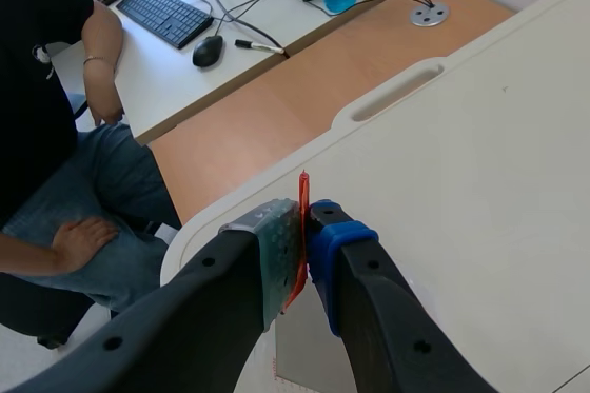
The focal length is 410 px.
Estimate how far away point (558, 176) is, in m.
0.306
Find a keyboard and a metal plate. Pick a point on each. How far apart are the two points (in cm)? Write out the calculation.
Keyboard: at (160, 13), depth ~ 106.6 cm
Metal plate: at (425, 16), depth ~ 80.6 cm
Difference across the image ~ 65.1 cm
Depth difference = 106.6 - 80.6 = 26.0 cm
Total distance = sqrt(difference across the image**2 + depth difference**2) = sqrt(65.1**2 + 26.0**2) = 70.1 cm
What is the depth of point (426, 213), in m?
0.318
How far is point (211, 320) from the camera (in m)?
0.082
